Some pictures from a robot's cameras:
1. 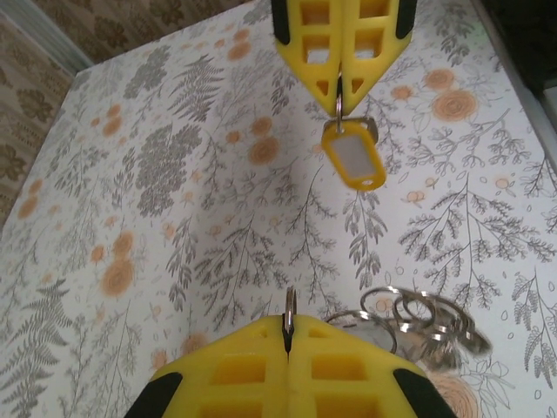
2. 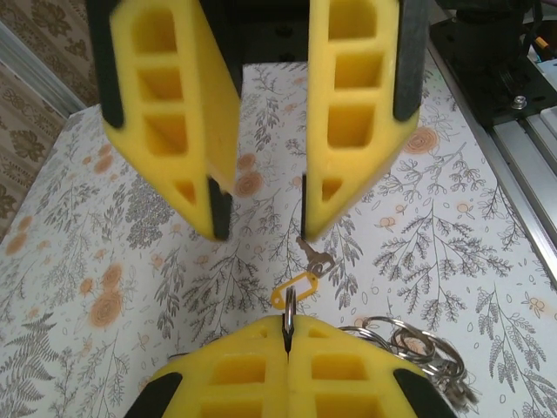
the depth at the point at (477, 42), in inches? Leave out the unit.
13.9
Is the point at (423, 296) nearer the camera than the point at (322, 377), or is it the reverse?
point at (322, 377)
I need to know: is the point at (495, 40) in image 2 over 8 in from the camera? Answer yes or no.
Yes
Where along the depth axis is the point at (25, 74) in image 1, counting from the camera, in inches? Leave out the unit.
25.6
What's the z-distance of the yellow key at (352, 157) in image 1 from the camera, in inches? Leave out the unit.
6.2
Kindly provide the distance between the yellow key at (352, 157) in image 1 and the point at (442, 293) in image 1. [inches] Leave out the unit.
6.2
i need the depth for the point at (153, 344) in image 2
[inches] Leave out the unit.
13.4
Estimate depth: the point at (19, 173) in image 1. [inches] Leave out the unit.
23.9
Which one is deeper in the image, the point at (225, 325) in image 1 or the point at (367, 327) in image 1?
point at (225, 325) in image 1
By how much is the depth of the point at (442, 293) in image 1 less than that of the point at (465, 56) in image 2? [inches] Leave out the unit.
4.8
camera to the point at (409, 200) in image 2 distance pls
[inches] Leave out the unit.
13.0
